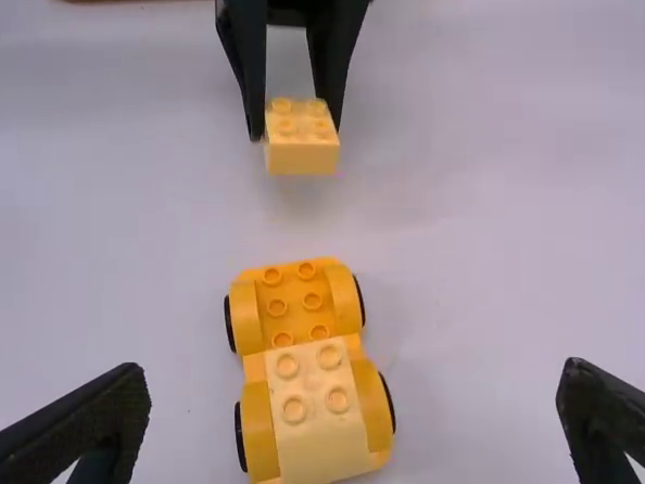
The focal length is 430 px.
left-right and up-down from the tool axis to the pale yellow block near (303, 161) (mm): 22 left / 17 up
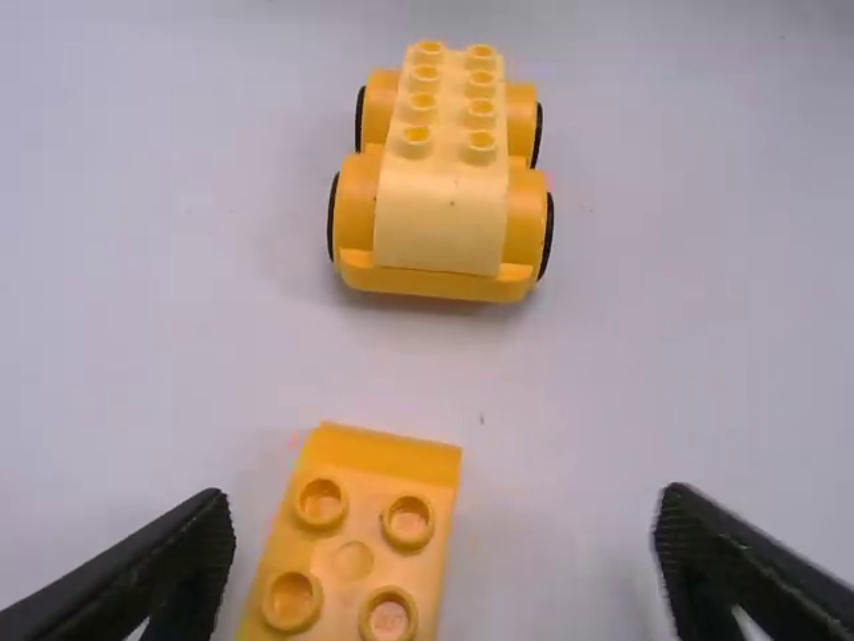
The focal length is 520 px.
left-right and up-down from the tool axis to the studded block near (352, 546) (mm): 16 left / 3 down
